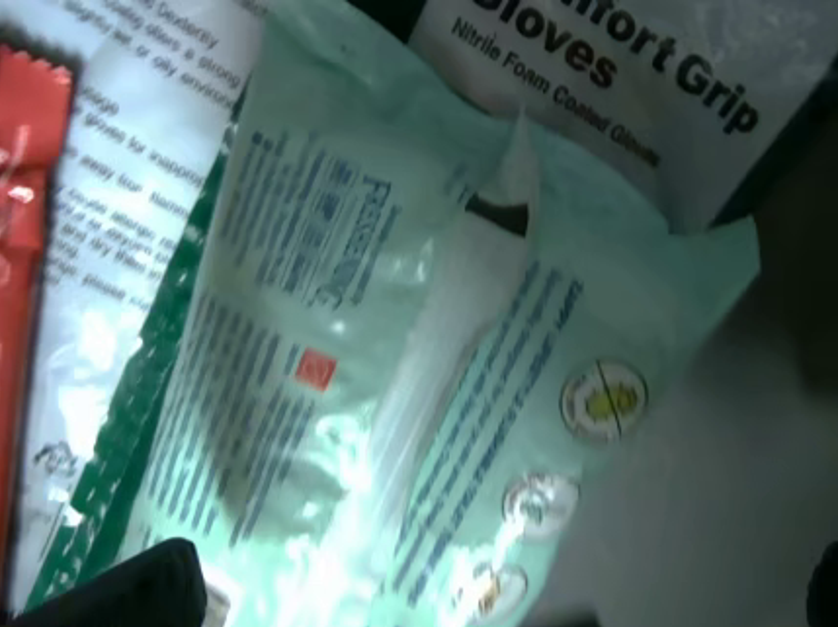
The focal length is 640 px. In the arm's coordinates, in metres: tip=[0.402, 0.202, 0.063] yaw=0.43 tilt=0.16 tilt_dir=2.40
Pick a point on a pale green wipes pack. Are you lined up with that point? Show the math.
Pale green wipes pack: pixel (364, 475)
Where the gripper would land: (495, 569)
Offset right in the image ≈ -0.020 m
Offset up in the image ≈ 0.014 m
Image right, in the arm's axes = (cos(yaw), sin(yaw)) = (cos(0.43), sin(0.43)) = (0.909, 0.417)
Image up, in the arm's axes = (-sin(yaw), cos(yaw)) = (-0.417, 0.909)
Move = offset right × image right + offset up × image up = -0.020 × (0.909, 0.417) + 0.014 × (-0.417, 0.909) = (-0.024, 0.004) m
Target = tip + move = (0.402, 0.202) + (-0.024, 0.004) = (0.378, 0.206) m
Distance to move = √((-0.024)² + 0.004²) = 0.024 m
Lined up (within 0.02 m)? 0.024 ≥ 0.02, so no
